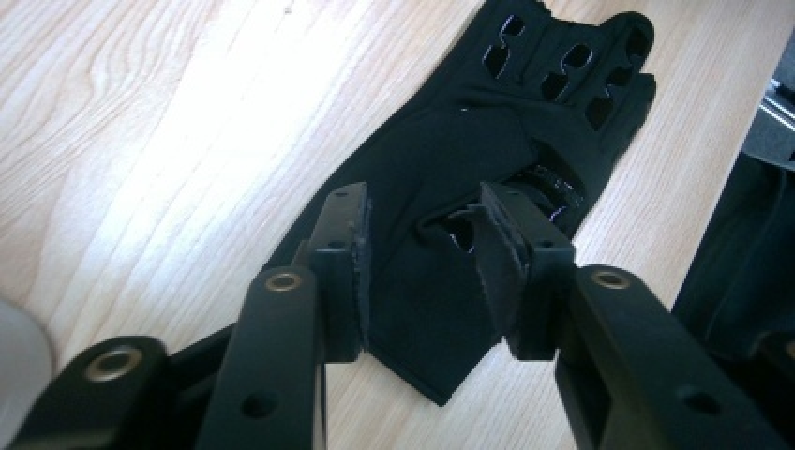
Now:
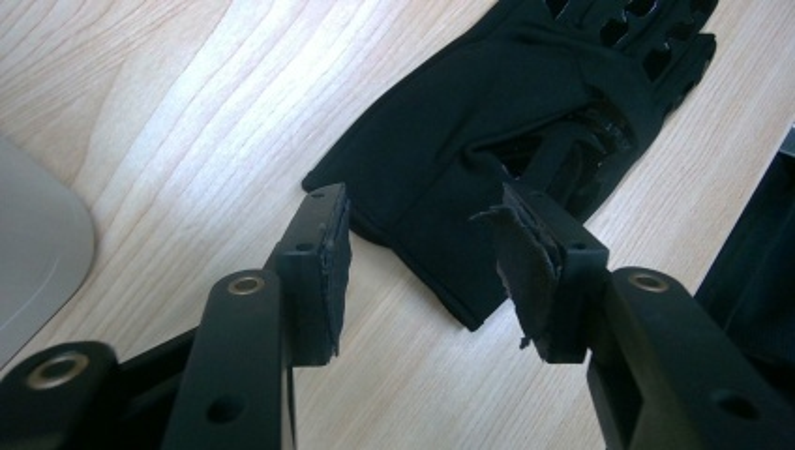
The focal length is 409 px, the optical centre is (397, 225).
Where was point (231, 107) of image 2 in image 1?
[182, 203]
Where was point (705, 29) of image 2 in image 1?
[644, 69]
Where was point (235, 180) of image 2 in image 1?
[192, 278]
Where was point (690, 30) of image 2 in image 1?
[629, 75]
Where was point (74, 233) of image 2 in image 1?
[27, 362]
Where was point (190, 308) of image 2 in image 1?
hidden
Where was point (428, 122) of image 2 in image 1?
[378, 200]
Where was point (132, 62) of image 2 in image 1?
[77, 169]
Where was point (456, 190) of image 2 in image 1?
[411, 266]
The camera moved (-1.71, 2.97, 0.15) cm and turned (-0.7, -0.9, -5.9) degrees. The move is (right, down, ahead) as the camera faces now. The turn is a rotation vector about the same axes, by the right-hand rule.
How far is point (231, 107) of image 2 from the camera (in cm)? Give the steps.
Match in image 1: (182, 203)
Lens distortion: small
Without the rotation = (182, 203) rotated by (0.7, 0.9, 5.9) degrees = (194, 177)
Disparity in y = 177 - 107 = 70 px
Pixels from centre = 177 - 225 = -48 px
Depth = (focal length * move down - pixels from centre * move ahead) / disparity = (409 * 2.97 - (-48) * 0.15) / 70 = (1214.73 - (-7.2)) / 70 = 1221.93 / 70 = 17.5 cm
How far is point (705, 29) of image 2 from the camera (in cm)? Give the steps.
Match in image 1: (644, 69)
Lens distortion: small
Without the rotation = (644, 69) rotated by (0.7, 0.9, 5.9) degrees = (669, 89)
Disparity in y = 89 - 29 = 60 px
Pixels from centre = 89 - 225 = -136 px
Depth = (focal length * move down - pixels from centre * move ahead) / disparity = (409 * 2.97 - (-136) * 0.15) / 60 = (1214.73 - (-20.4)) / 60 = 1235.13 / 60 = 20.6 cm
